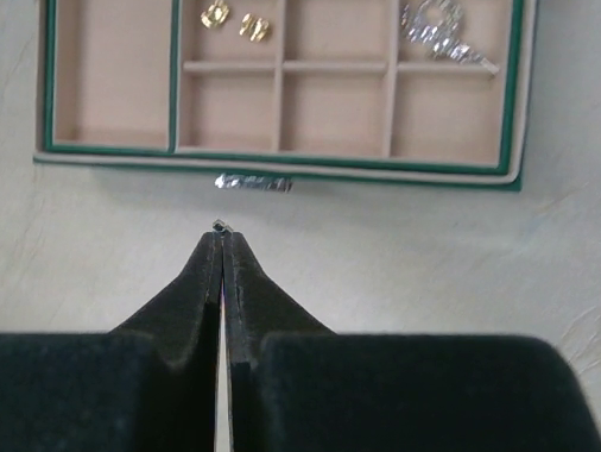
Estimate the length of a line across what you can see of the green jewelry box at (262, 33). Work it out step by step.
Actual size ≈ 22.1 cm
Opposite edges: (42, 25), (532, 43)
Size in the image = √((532 − 42)² + (43 − 25)²) = 490 px
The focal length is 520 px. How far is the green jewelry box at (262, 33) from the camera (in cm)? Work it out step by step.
Distance = focal length × actual size / size in the image = 520 × 22.1 / 490 = 23.5 cm
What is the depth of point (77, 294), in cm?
32.7
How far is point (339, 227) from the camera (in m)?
0.289
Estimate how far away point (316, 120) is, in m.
0.245
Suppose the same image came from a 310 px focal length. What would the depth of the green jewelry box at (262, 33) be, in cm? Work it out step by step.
Distance = focal length × actual size / size in the image = 310 × 22.1 / 490 = 14.0 cm
